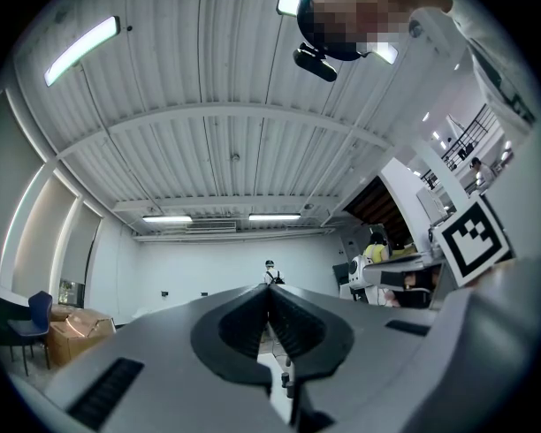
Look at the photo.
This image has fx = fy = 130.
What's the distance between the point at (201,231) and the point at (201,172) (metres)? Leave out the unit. 1.87
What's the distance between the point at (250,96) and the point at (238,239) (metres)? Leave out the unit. 3.54
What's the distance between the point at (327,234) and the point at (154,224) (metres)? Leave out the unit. 5.71
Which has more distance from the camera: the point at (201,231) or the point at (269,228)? point at (269,228)
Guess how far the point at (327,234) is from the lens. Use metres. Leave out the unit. 4.66
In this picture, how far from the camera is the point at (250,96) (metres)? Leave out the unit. 1.21
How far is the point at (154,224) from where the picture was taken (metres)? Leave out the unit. 3.15
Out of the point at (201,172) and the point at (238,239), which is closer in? point at (201,172)
